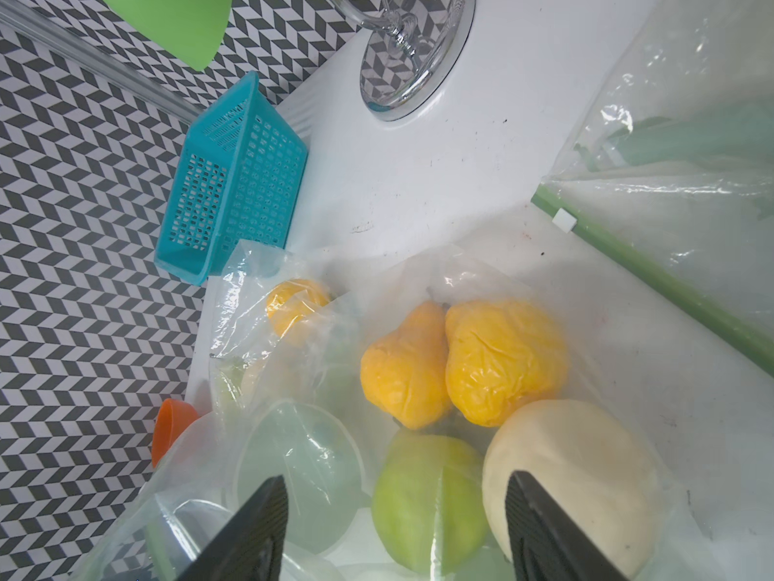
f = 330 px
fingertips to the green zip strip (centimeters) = 17.5
